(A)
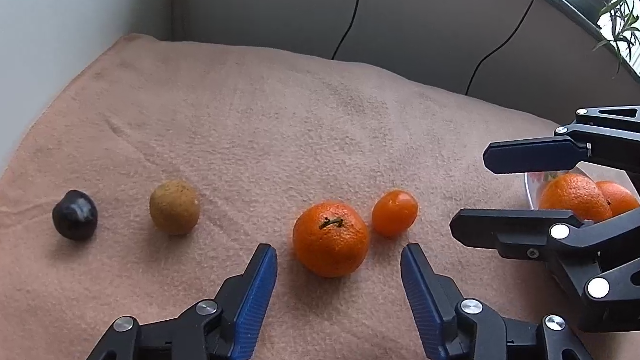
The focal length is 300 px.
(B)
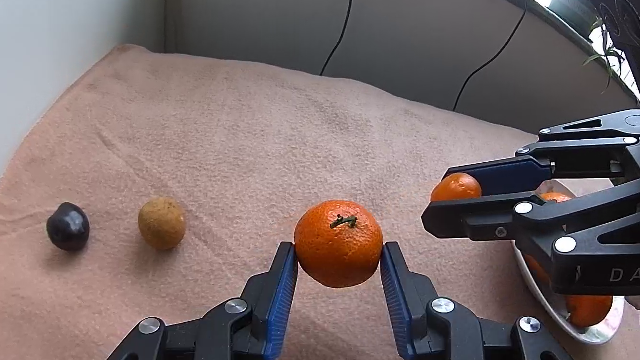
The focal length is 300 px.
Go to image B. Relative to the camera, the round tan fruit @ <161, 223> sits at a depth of 12.6 cm.
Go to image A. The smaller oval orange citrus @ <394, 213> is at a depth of 15.9 cm.
